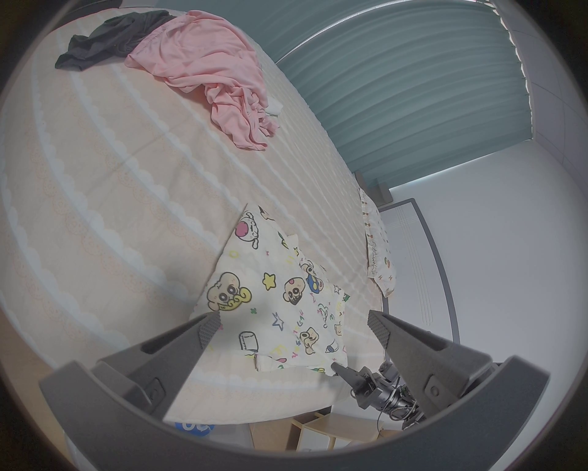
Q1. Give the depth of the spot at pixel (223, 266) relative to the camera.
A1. Roughly 174 mm.

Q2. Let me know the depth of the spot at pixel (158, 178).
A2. Roughly 155 mm.

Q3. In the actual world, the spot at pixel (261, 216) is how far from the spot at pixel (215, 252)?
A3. Roughly 90 mm.

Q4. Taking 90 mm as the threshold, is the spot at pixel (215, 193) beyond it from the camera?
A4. Yes.

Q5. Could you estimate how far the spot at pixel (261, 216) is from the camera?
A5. Roughly 248 mm.

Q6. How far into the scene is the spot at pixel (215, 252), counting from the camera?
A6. Roughly 196 mm.

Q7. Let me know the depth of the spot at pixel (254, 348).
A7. Roughly 159 mm.

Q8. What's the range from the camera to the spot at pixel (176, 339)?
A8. Roughly 51 mm.

